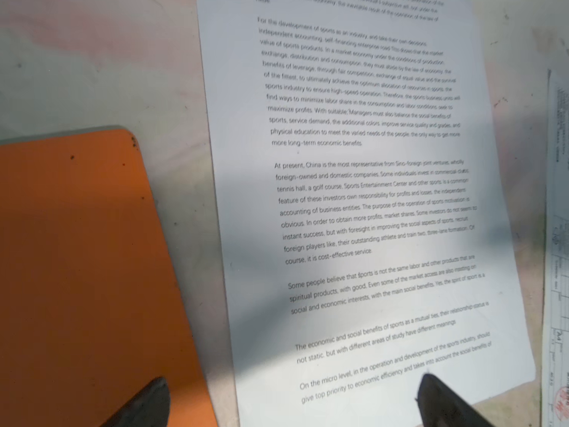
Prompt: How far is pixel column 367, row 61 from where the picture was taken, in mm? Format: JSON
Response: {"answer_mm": 174}

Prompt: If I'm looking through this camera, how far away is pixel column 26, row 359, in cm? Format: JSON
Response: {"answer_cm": 9.8}

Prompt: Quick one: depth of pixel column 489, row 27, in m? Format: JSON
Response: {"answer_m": 0.215}

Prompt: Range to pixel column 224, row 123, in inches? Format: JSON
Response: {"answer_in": 5.5}

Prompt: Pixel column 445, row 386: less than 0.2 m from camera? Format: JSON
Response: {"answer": true}

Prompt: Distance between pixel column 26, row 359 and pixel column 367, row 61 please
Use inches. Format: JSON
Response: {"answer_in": 8.9}

